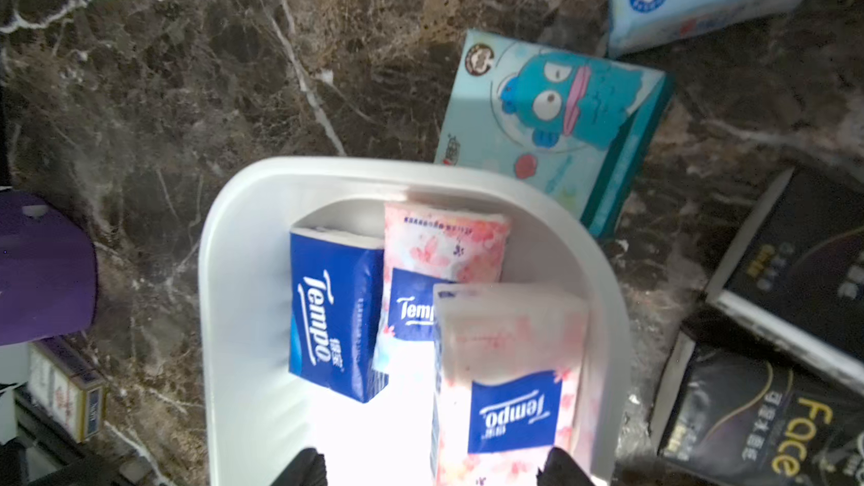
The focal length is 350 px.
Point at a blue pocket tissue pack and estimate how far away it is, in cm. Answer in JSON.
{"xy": [337, 261], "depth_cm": 15.3}
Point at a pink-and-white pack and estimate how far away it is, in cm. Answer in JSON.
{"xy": [440, 244], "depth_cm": 13.6}
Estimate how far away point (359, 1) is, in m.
0.17
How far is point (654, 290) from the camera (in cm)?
14.3
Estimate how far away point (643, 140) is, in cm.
11.4
